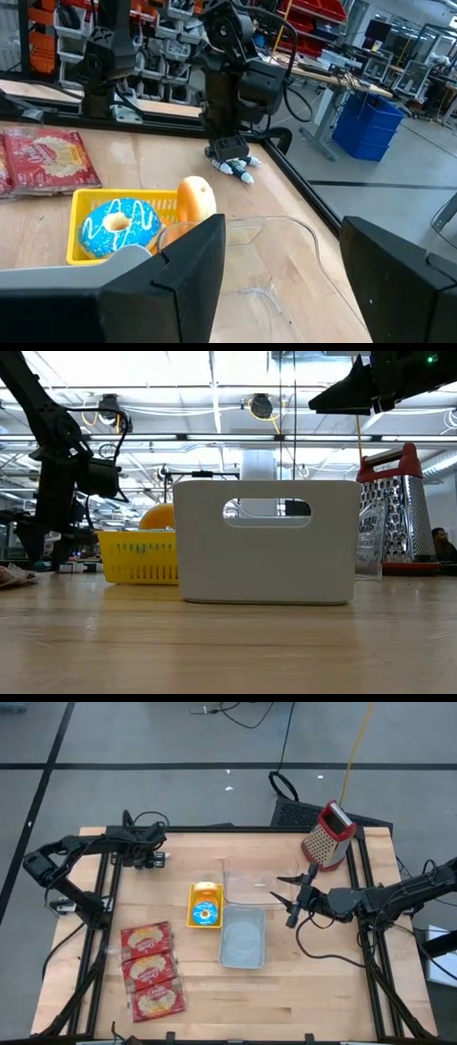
- What's the camera depth reading for the donut at (117,224)?
- Approximately 0.328m.
- distance left right from fingers to the donut at (117,224)?
- 0.155m left.
